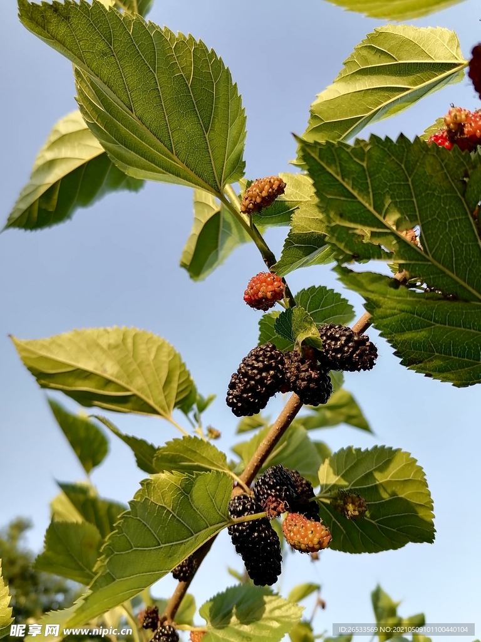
| the ripe black mulberry at (255,542) z-depth | 7.4 inches |
| farther target (pixel (429,284), pixel (310,353)) | pixel (310,353) |
| Euclidean the red unripe mulberry at (305,533)–pixel (460,125) | 4.3 inches |
